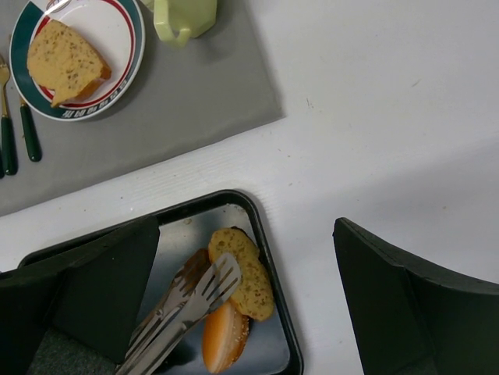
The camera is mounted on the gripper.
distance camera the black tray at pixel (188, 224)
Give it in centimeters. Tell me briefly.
Looks like 38.5 cm.
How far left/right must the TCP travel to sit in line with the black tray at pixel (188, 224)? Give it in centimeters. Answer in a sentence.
It's 8.1 cm to the left.
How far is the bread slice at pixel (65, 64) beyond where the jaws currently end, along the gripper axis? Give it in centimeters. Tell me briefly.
Estimated 28.4 cm.
